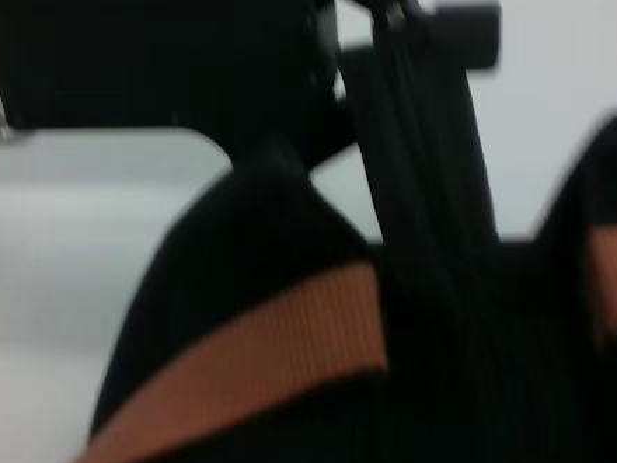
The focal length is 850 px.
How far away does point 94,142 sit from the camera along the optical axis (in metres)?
0.428

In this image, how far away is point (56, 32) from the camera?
0.797 feet

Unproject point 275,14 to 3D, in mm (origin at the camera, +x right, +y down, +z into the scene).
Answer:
(-9, -58, 227)

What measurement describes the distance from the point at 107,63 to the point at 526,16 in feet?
1.283

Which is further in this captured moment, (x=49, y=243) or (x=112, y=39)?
(x=49, y=243)

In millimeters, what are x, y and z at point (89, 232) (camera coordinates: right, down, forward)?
(-99, 0, 389)

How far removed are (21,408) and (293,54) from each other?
182 millimetres

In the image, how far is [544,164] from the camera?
0.466 metres

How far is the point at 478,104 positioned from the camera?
19.41 inches

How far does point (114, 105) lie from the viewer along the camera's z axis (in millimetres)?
250

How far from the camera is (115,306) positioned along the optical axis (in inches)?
14.32

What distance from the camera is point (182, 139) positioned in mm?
436

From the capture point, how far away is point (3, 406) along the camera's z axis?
326 mm

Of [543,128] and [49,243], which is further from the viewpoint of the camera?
[543,128]

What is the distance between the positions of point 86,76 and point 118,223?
0.154 metres

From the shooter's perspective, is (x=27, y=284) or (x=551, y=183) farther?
(x=551, y=183)

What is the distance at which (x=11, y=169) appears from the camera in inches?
16.03

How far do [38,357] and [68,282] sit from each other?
3.8 centimetres

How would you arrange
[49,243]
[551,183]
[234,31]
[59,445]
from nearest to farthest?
[234,31] < [59,445] < [49,243] < [551,183]

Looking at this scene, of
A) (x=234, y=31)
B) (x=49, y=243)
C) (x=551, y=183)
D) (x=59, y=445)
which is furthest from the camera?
(x=551, y=183)

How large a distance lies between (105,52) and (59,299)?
0.150m

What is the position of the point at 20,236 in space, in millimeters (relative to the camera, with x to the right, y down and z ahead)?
(-127, 2, 381)

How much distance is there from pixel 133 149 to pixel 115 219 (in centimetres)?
4.8
